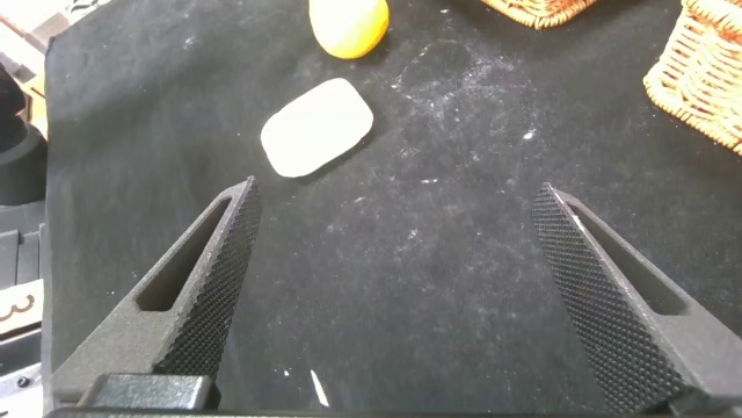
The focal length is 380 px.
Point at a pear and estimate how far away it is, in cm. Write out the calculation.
Location: (349, 23)
Opposite edges: (312, 30), (386, 30)
Apparent span = 386 − 312 = 74 px
True span ≈ 6.5 cm
Depth = focal length × true span ÷ apparent span = 380 × 6.5 ÷ 74 = 33.4 cm
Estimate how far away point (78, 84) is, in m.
0.498
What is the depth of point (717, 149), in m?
0.213
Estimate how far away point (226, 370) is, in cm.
24.2
